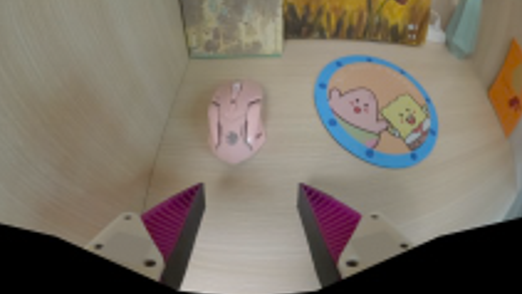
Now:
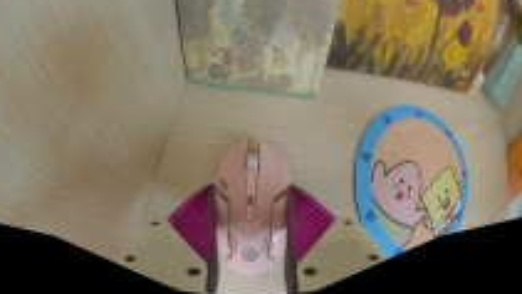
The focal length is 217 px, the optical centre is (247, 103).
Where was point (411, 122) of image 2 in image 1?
[362, 64]
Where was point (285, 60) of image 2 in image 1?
[254, 30]
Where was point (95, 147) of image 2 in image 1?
[137, 69]
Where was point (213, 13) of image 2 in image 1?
[204, 6]
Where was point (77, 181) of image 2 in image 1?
[124, 83]
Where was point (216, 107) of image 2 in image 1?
[211, 70]
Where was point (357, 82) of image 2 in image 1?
[313, 45]
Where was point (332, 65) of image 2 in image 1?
[292, 35]
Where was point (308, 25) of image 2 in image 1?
[264, 5]
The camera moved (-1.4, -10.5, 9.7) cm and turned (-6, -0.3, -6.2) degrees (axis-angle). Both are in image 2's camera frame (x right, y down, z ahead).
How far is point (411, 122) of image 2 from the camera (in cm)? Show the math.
Match in image 1: (362, 64)
Lens distortion: too large to triangulate
Estimated depth ≈ 22.8 cm
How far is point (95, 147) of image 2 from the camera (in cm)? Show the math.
Match in image 1: (137, 69)
Lens distortion: too large to triangulate
Estimated depth ≈ 11.9 cm
